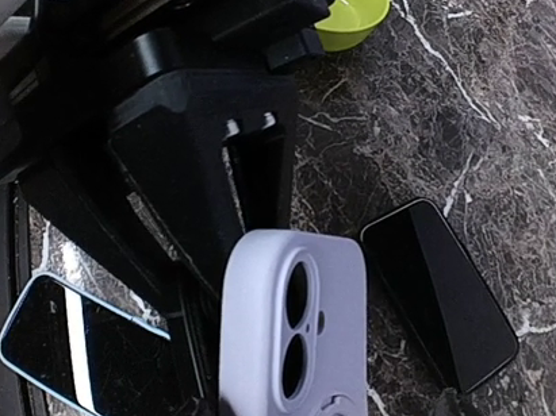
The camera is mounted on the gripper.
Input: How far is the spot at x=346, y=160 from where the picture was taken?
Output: 37.5 centimetres
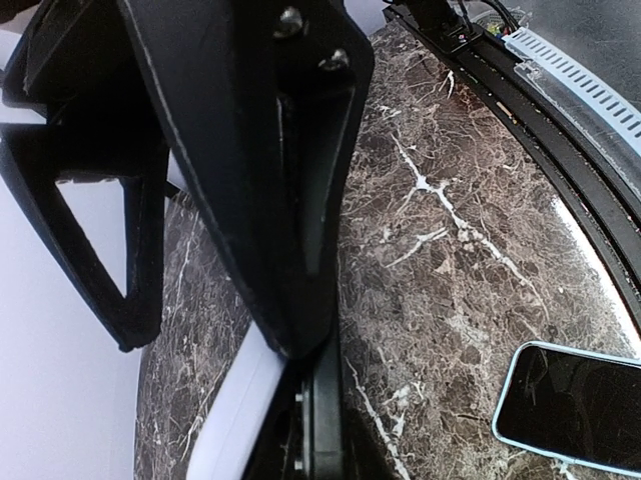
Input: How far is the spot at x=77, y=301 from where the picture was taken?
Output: 56.7 centimetres
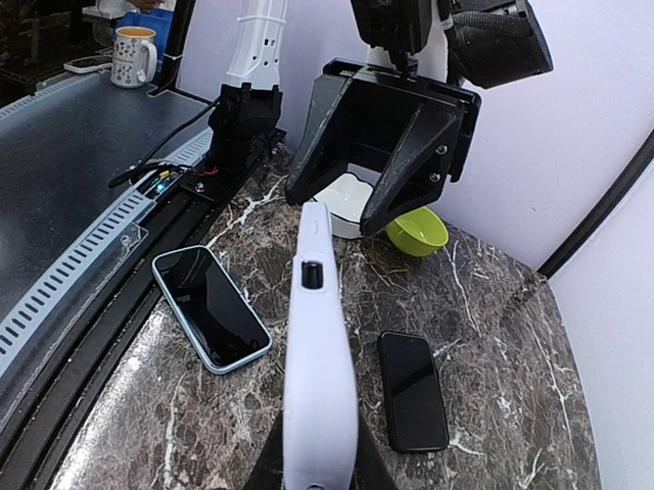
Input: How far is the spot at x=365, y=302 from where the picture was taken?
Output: 45.0 centimetres
